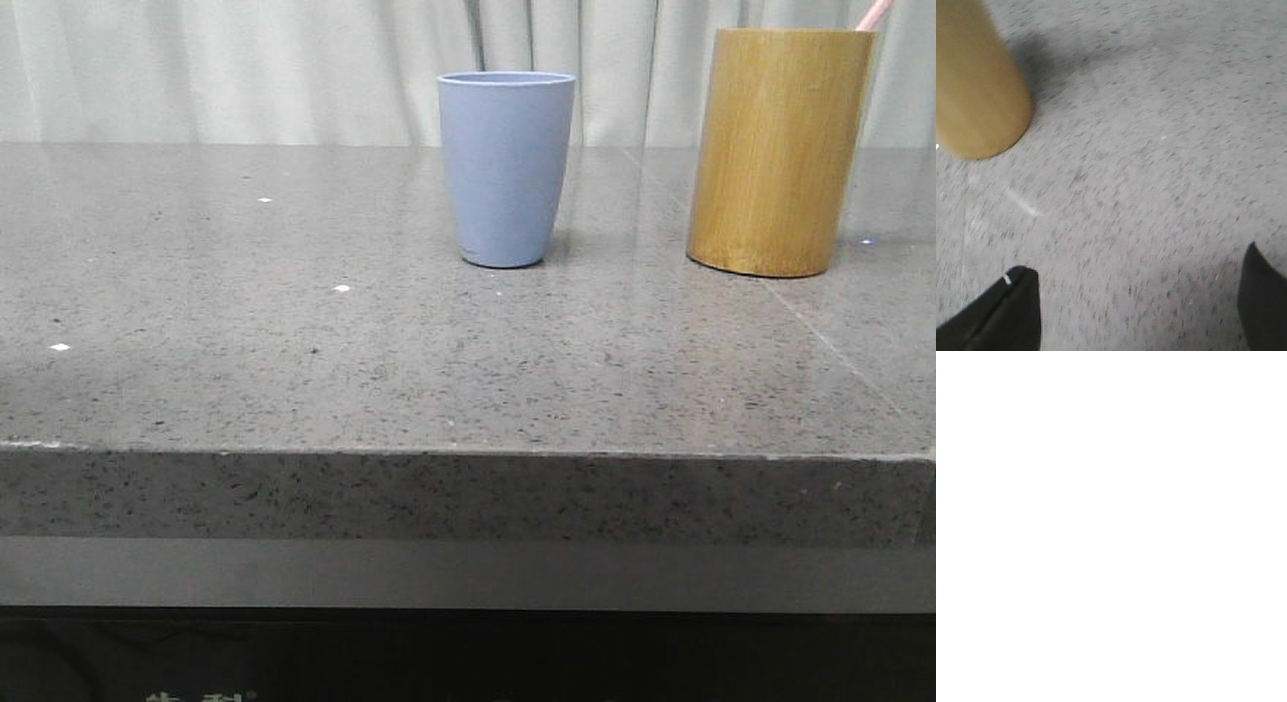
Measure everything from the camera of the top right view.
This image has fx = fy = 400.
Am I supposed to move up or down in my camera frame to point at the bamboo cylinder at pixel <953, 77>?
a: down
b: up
b

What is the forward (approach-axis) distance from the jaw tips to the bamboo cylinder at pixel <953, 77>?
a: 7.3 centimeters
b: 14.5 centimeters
b

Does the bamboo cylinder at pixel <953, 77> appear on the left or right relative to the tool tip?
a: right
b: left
b

